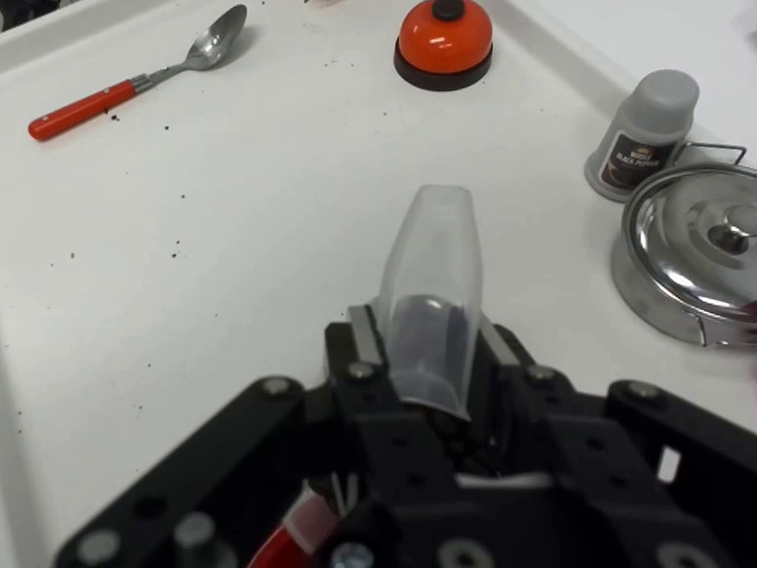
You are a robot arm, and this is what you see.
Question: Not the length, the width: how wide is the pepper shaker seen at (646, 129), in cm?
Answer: About 4.1 centimeters, judging by the image.

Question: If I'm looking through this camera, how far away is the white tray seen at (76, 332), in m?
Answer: 0.361 meters from the camera.

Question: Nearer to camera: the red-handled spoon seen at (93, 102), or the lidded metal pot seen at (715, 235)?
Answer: The lidded metal pot is the nearer one.

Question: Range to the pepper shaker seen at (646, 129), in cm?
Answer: 31.2 centimeters.

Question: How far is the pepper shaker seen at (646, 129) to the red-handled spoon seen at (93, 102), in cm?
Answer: Around 37.2 centimeters, point to point.

